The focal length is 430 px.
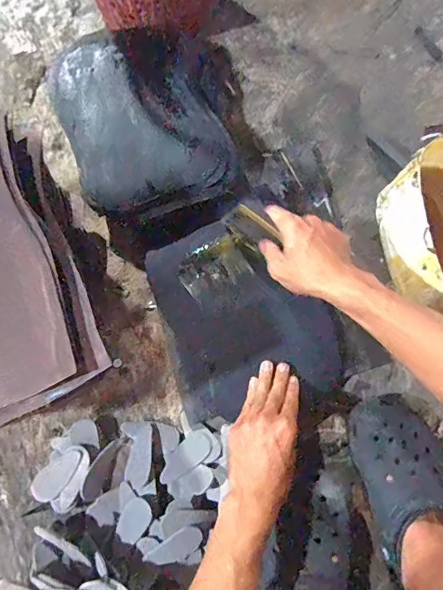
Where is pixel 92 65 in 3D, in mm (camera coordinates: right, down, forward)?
(-174, -311, 586)

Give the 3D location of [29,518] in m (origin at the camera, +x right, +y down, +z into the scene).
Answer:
(-0.228, 0.265, 0.511)

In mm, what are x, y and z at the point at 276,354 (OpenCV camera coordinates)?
(72, 78, 562)

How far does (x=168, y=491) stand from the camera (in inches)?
20.25

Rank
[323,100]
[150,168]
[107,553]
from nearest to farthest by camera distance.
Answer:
[107,553], [150,168], [323,100]

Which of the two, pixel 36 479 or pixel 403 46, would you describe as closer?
pixel 36 479

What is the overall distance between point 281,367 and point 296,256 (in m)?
0.153

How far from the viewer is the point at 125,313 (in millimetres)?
586

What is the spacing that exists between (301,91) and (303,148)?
3.73 inches

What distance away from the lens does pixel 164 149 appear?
0.564m

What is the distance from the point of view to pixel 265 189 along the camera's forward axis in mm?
607

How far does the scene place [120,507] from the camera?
51.1 centimetres

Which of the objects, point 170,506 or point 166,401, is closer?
point 170,506

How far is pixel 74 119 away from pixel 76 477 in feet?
1.485

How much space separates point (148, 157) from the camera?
1.846ft

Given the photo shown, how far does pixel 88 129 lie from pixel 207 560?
520 millimetres

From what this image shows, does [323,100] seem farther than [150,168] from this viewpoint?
Yes

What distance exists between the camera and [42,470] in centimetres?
52.7

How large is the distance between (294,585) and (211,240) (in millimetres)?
402

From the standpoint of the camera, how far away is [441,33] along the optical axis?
64.9cm

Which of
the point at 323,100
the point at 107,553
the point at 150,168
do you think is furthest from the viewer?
the point at 323,100

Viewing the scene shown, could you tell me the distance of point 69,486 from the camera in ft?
1.643

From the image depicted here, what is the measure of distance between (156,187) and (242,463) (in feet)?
1.160
